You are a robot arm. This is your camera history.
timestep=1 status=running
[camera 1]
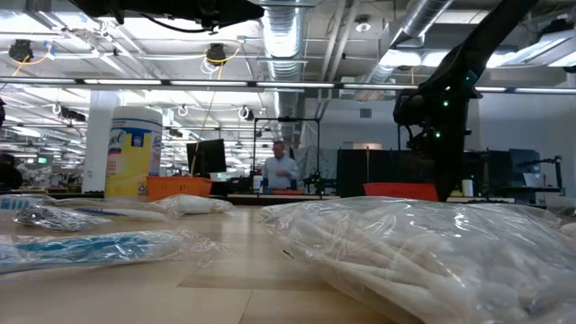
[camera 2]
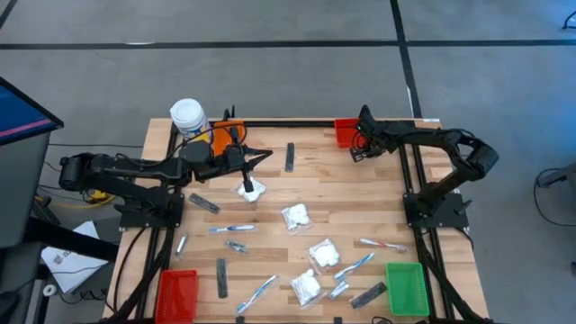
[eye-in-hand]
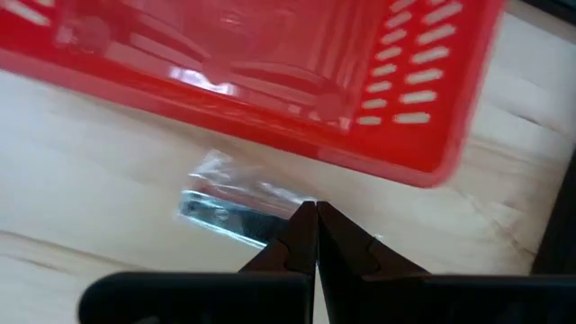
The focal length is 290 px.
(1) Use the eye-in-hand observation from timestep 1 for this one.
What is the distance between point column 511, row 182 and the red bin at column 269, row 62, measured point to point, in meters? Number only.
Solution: 0.129
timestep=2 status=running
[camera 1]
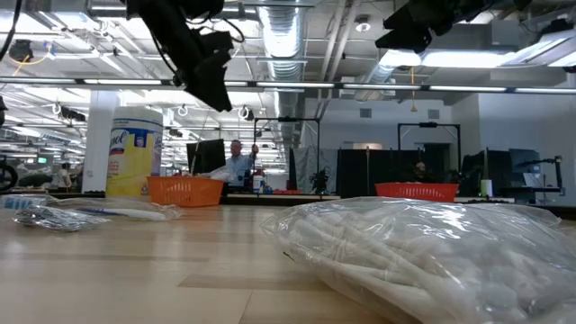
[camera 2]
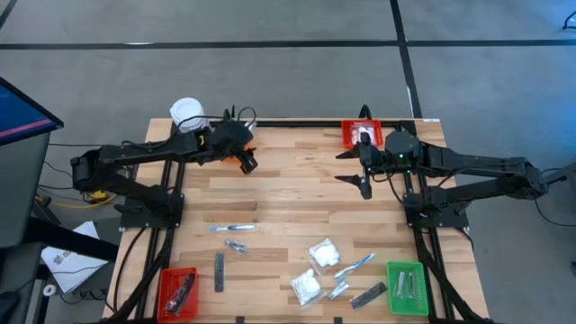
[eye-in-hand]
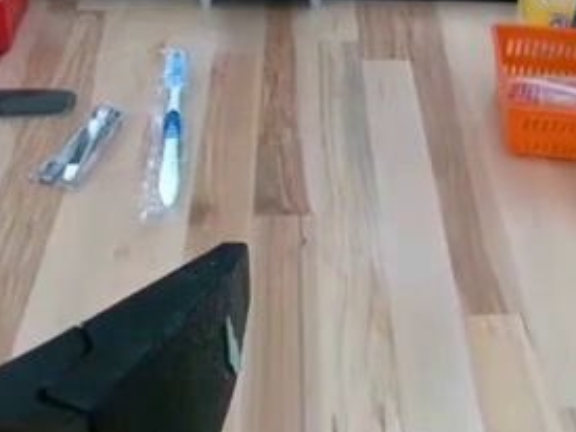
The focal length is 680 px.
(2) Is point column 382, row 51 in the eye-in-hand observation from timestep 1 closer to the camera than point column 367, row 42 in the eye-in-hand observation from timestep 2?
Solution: Yes
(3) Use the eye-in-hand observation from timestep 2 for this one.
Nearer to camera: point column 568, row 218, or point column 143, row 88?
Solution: point column 568, row 218
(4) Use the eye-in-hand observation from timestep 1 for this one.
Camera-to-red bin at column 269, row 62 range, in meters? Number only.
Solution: 0.122
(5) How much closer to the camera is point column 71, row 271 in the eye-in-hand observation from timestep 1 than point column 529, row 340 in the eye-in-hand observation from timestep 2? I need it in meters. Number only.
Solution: 0.290
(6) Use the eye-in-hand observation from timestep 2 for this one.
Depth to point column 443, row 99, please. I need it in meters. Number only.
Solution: 0.561
